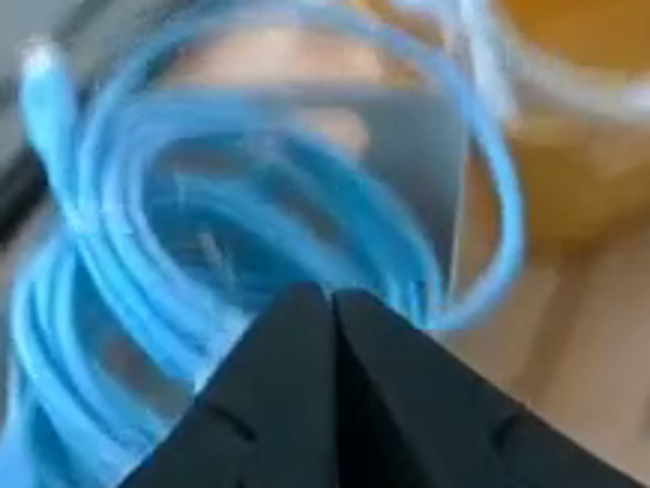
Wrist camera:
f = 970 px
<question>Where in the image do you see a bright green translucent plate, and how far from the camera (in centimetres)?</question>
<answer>not in view</answer>
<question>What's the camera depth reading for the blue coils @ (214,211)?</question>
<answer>approximately 34.3cm</answer>
